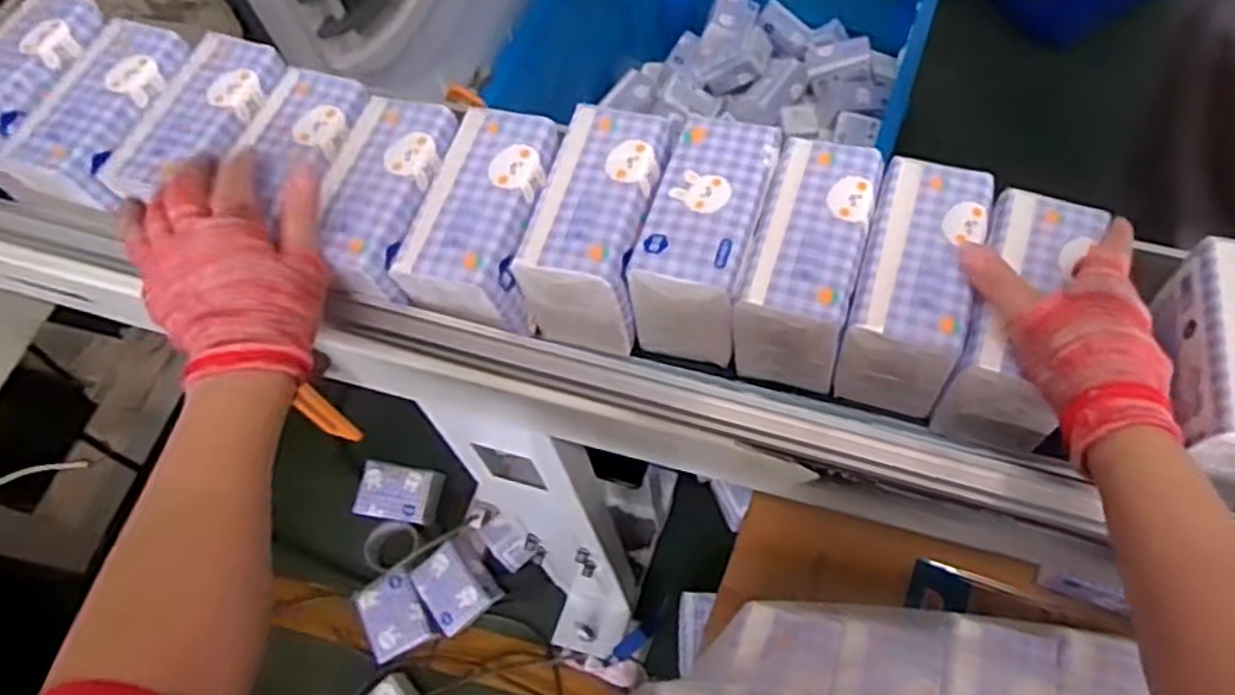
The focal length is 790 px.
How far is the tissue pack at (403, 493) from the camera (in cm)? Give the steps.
Edges: (358, 486), (439, 501)
Real size ≈ 13.7 cm
Size in pixels = √((439 - 358)² + (501 - 486)²) = 82 px
Depth = focal length × real size / size in pixels = 790 × 13.7 / 82 = 132.0 cm
